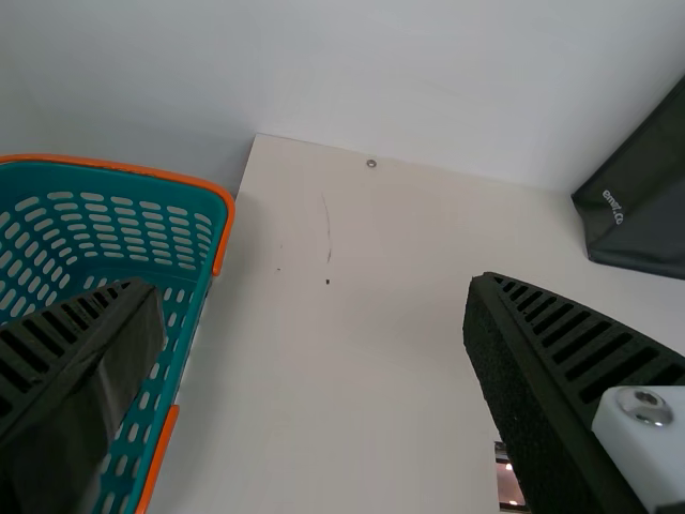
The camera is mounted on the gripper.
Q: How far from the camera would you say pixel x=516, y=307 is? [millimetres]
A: 98 millimeters
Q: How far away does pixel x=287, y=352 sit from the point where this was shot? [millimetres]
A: 432 millimeters
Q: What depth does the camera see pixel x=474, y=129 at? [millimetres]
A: 562 millimeters
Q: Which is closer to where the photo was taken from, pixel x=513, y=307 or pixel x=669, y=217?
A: Pixel x=513, y=307
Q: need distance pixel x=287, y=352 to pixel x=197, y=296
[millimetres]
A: 111 millimeters
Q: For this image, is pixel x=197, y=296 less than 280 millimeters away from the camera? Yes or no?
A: No
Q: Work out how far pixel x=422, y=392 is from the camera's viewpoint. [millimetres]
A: 432 millimeters
